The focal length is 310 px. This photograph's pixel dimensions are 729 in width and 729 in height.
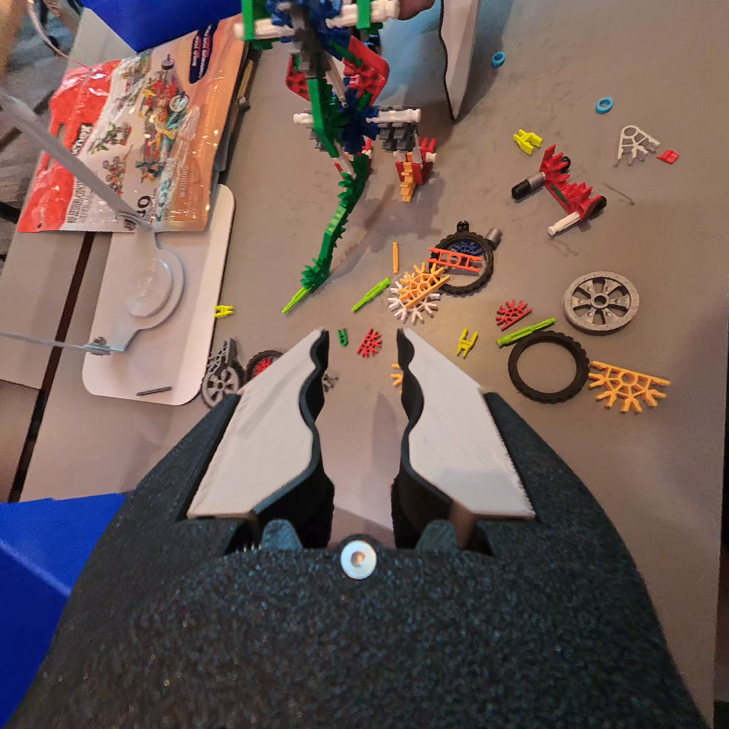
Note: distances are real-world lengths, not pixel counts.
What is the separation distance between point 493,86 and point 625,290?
189 millimetres

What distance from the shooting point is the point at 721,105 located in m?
0.190

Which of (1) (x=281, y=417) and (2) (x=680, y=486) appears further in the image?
(2) (x=680, y=486)

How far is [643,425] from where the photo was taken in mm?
177

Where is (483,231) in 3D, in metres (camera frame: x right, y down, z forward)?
(0.088, -0.098, 0.224)

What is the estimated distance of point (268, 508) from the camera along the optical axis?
0.064 meters

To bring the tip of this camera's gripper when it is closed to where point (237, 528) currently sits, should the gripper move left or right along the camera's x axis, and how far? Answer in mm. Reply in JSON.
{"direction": "left", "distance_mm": 25}

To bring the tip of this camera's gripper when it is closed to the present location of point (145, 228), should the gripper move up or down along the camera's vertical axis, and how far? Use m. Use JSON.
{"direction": "up", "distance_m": 0.130}

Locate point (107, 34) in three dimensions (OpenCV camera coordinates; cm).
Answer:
(-36.6, -47.0, 43.6)

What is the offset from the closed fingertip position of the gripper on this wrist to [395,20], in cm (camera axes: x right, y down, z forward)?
(2.8, -29.8, 12.7)

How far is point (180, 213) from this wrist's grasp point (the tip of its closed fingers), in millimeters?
283

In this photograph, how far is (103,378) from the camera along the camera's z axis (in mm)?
321

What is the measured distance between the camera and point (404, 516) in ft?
0.682

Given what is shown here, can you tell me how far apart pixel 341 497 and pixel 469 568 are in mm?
190

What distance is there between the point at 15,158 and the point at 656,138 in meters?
3.232

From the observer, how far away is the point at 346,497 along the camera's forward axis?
0.737 feet

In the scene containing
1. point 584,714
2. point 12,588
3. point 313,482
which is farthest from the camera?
point 12,588

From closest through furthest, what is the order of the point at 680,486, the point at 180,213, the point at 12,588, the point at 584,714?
the point at 584,714, the point at 680,486, the point at 12,588, the point at 180,213

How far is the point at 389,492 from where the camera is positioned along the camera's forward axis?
21.5cm

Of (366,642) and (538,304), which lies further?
(538,304)

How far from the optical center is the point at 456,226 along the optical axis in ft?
0.759

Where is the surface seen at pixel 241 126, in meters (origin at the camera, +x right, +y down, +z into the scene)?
(-0.129, -0.250, 0.321)

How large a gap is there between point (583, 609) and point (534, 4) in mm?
385

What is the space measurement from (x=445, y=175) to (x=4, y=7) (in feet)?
0.923

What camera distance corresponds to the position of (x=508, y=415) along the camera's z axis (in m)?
0.086

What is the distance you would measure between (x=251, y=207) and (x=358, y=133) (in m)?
0.148

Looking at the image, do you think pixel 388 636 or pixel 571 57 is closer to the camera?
pixel 388 636
